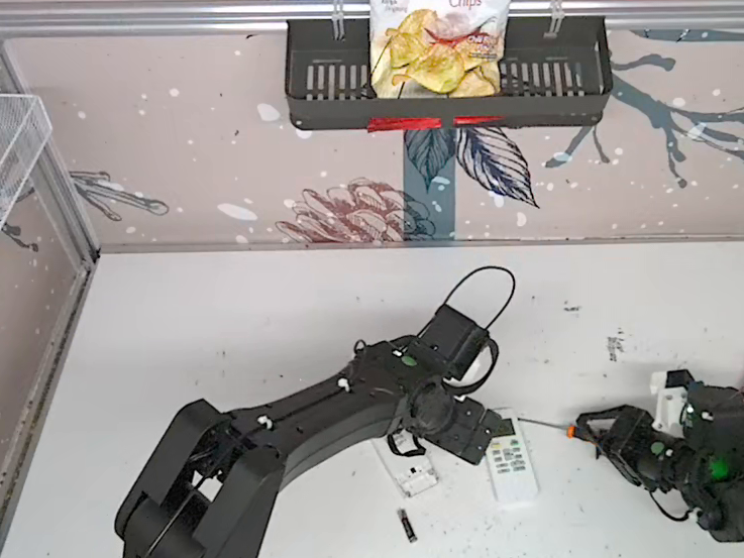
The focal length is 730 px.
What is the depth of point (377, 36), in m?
0.89
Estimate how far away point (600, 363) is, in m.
1.09
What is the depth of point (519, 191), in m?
1.22
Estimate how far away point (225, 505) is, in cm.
50.7
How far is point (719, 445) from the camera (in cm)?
76.6
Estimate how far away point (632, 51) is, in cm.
102.4
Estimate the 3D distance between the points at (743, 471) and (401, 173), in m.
0.67
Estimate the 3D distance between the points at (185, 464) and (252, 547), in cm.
7.9
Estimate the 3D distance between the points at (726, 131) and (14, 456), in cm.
115.3
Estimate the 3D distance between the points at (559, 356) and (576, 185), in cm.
30.3
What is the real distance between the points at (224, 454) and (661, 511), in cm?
54.3
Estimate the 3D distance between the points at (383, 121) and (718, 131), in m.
0.55
